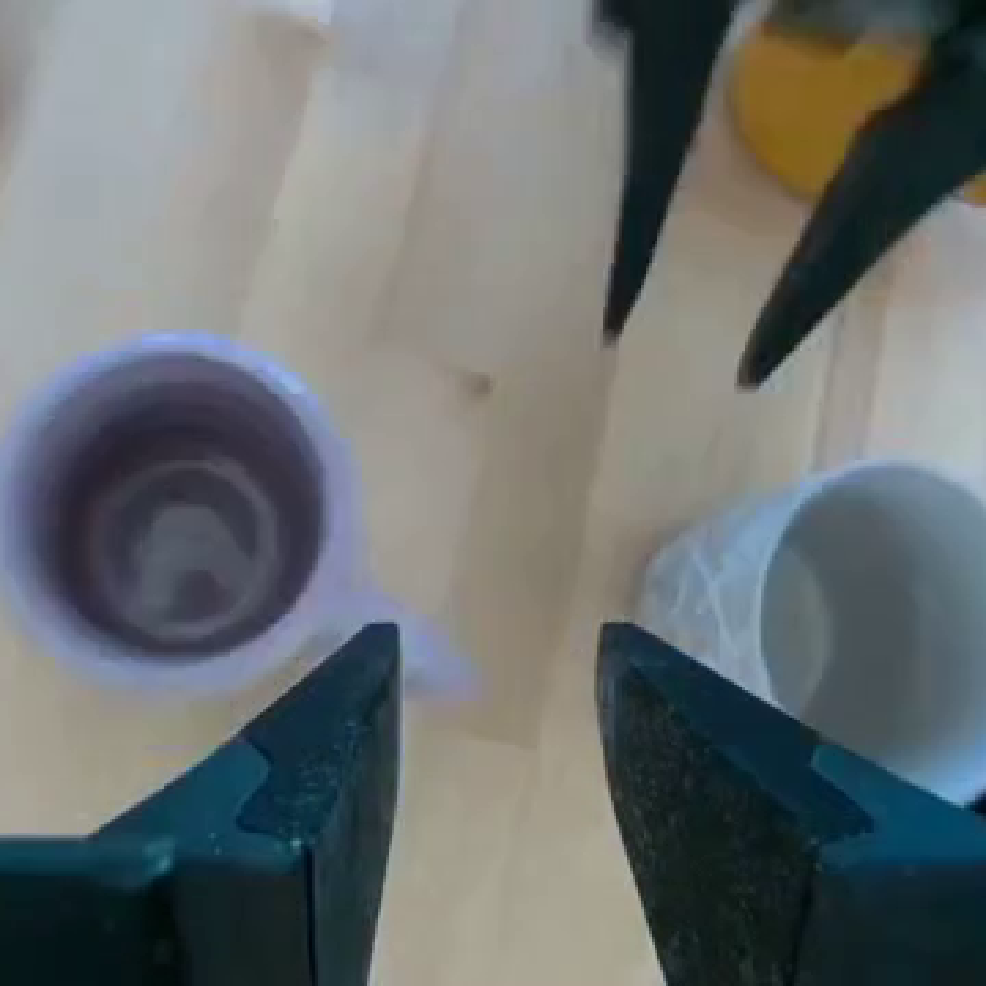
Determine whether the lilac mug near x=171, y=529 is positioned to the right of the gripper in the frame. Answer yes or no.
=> no
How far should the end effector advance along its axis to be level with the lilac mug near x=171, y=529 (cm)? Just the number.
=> 17.5
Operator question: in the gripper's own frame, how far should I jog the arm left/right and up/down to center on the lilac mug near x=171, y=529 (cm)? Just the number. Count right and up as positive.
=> (-9.1, -5.3)
